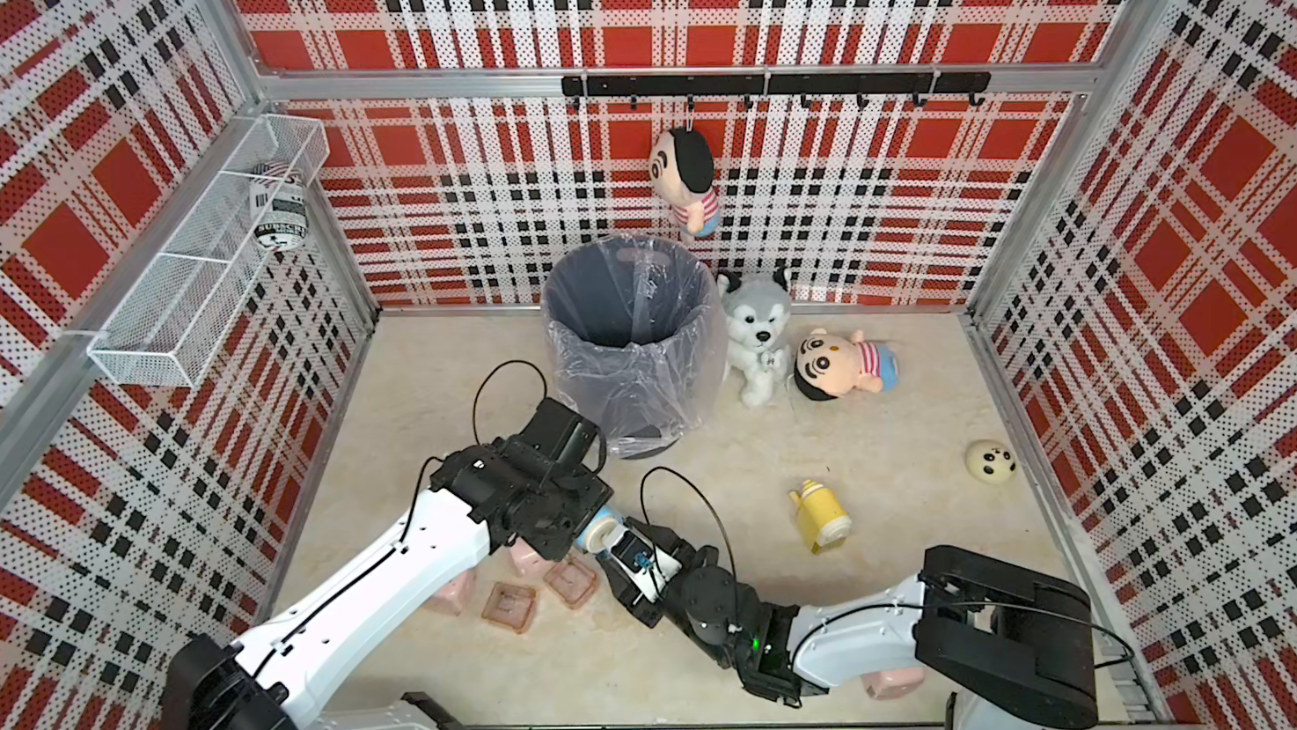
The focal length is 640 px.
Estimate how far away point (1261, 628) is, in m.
0.712
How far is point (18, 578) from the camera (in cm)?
58.1
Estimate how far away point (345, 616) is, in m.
0.446
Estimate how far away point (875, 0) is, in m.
0.849
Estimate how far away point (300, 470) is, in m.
1.057
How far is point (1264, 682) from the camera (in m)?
0.711
